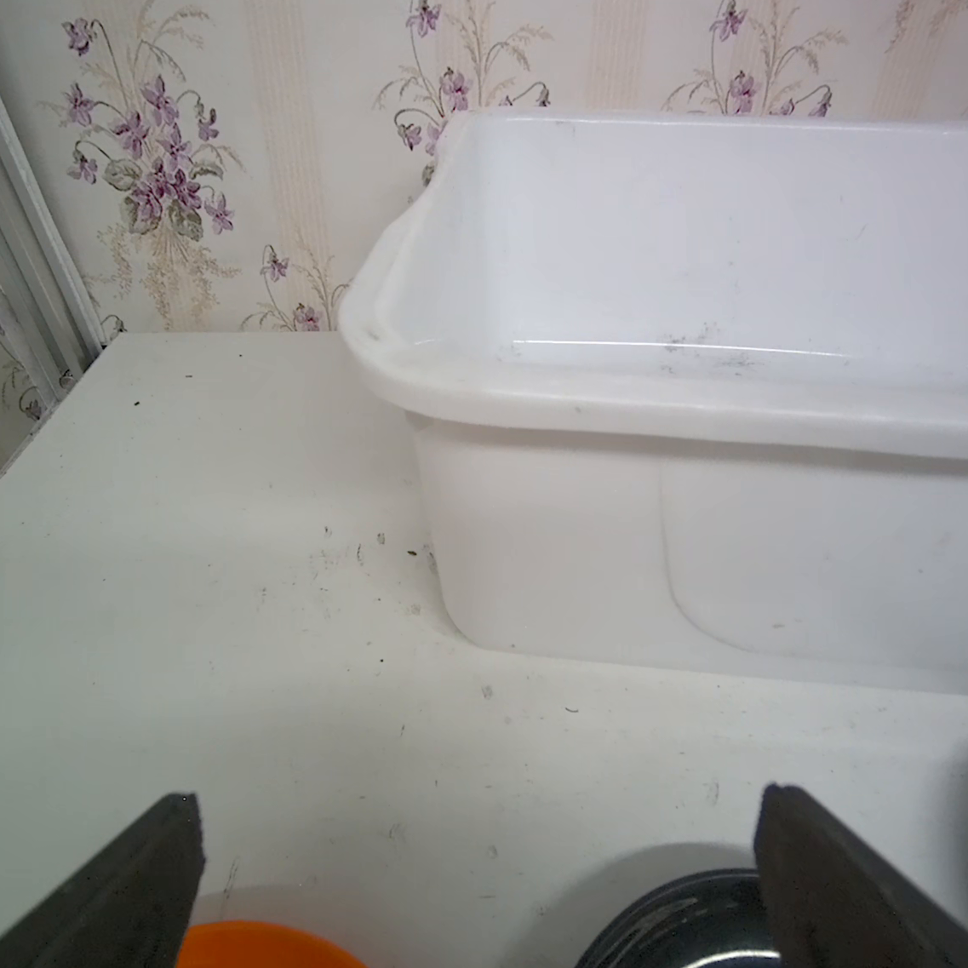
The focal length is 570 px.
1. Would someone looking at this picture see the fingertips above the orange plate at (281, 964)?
Yes.
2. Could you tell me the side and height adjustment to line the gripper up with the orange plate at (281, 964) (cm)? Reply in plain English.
You point straight at the orange plate at (281, 964) after moving 5.8 cm left and 9.6 cm down.
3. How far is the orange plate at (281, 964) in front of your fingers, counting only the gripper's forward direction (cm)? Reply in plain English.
The gripper's remaining advance to be level with the orange plate at (281, 964) is 2.6 cm.
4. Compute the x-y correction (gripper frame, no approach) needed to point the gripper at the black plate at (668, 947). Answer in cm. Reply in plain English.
The in-plane displacement from the gripper axis to the black plate at (668, 947) amounts to 5.3 cm right and 9.6 cm down.
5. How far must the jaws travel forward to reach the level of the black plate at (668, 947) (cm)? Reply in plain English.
The black plate at (668, 947) lies ahead of the gripper tips, along the gripper axis, by 3.0 cm.
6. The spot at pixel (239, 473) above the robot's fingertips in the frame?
Yes.
